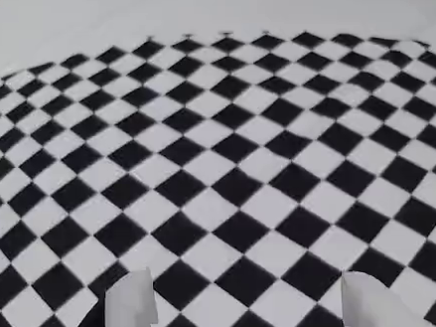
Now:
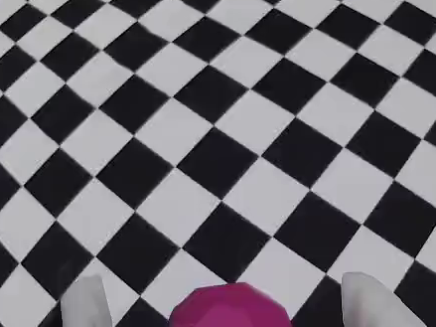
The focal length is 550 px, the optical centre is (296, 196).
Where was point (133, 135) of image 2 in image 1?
[180, 312]
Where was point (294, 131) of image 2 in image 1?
[316, 316]
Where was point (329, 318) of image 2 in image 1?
out of view
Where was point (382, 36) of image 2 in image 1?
[391, 231]
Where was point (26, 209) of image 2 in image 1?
out of view
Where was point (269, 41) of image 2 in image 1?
[295, 237]
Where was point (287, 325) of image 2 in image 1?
out of view
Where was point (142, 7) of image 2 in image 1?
[184, 197]
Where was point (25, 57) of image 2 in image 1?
[79, 229]
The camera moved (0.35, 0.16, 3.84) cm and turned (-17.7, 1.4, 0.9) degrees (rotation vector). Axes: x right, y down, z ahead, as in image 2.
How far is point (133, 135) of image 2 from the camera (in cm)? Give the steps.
Match in image 1: (180, 312)
Lens distortion: too large to triangulate
Depth by eye ~ 18.0 cm
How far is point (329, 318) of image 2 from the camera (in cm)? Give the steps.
Match in image 1: out of view, so can't triangulate
Depth by eye ~ 15.6 cm
